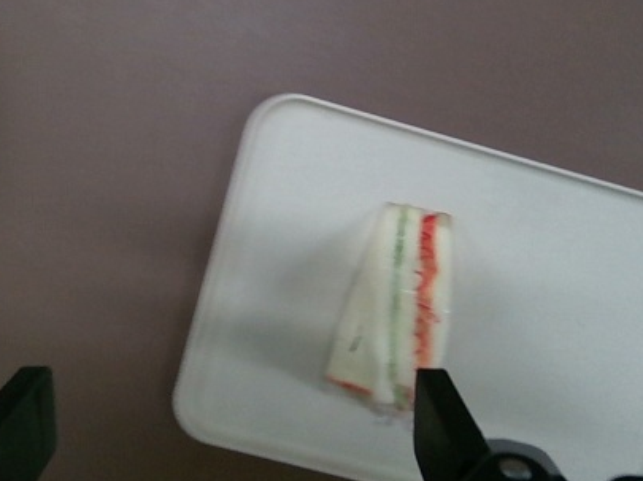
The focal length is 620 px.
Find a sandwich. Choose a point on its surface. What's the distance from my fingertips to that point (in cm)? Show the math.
Where the fingertips would meet: at (239, 375), depth ≈ 16.3 cm
Sandwich: at (397, 307), depth ≈ 42.8 cm
Forward = object depth - fingertip depth = 42.8 - 16.3 = 26.5 cm
Right of the fingertips ≈ 9.0 cm
Down from the fingertips ≈ 3.7 cm
Straight-line distance = √(forward² + right² + down²) = √(26.5² + 9.0² + 3.7²) = 28.2 cm
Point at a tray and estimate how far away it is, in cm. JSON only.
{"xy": [583, 265], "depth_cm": 45.1}
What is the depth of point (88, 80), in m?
0.435
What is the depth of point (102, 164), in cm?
44.2
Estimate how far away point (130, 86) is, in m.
0.436
